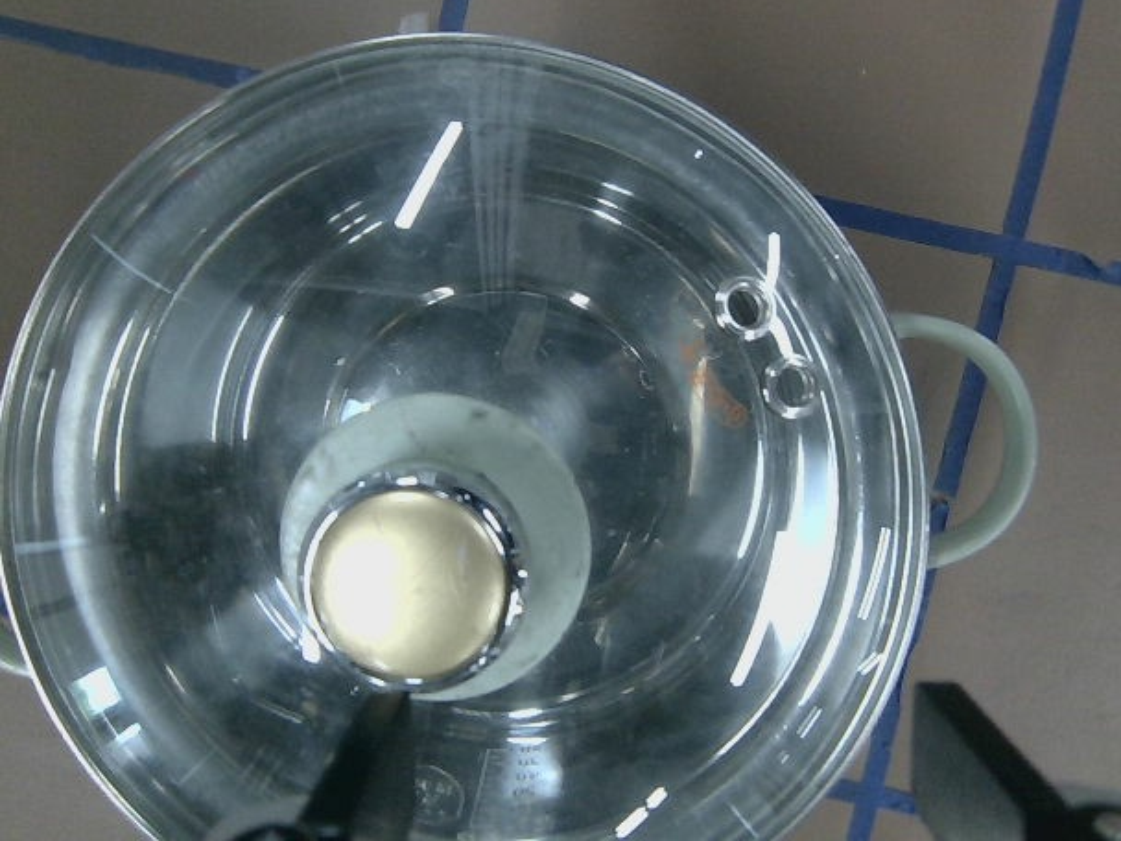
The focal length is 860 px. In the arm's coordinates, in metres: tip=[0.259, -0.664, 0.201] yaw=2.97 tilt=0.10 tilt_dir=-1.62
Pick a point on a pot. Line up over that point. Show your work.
Pot: at (555, 532)
Going straight down, the gripper lands at: (630, 529)
Gap right in the picture ≈ -0.020 m
Gap up in the picture ≈ 0.028 m
Picture right, in the arm's axes = (cos(yaw), sin(yaw)) = (cos(2.97), sin(2.97)) = (-0.985, 0.171)
Picture up, in the arm's axes = (-sin(yaw), cos(yaw)) = (-0.171, -0.985)
Move = gap right × picture right + gap up × picture up = -0.020 × (-0.985, 0.171) + 0.028 × (-0.171, -0.985) = (0.015, -0.031) m
Target = tip + move = (0.259, -0.664) + (0.015, -0.031) = (0.274, -0.695) m
Length of the move = √(0.015² + (-0.031)²) = 0.034 m
Lined up before the move (within 0.02 m)? 0.034 ≥ 0.02, so no
